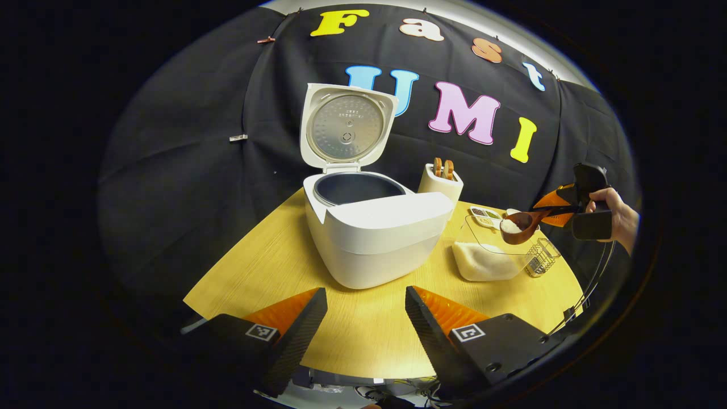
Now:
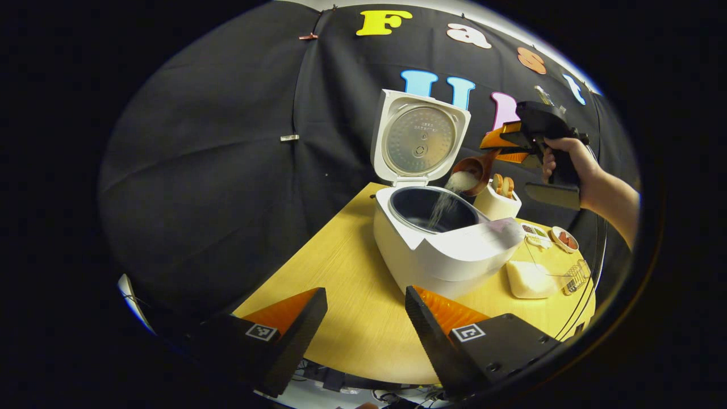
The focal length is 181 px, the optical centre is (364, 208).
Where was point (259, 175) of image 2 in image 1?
[211, 175]
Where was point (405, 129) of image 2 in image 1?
[329, 117]
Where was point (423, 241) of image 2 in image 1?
[326, 212]
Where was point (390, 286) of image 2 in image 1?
[321, 269]
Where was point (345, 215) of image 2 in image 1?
[286, 206]
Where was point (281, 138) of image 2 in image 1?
[231, 139]
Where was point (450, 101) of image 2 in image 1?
[390, 92]
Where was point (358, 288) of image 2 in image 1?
[291, 272]
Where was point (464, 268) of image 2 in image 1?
[372, 239]
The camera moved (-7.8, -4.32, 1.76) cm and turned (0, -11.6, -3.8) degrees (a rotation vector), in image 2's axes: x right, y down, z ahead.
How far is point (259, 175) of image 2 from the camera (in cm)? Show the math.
Match in image 1: (211, 175)
Lens distortion: too large to triangulate
Estimated depth ~ 65.5 cm
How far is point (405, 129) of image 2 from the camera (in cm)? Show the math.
Match in image 1: (329, 117)
Lens distortion: too large to triangulate
Estimated depth ~ 35.3 cm
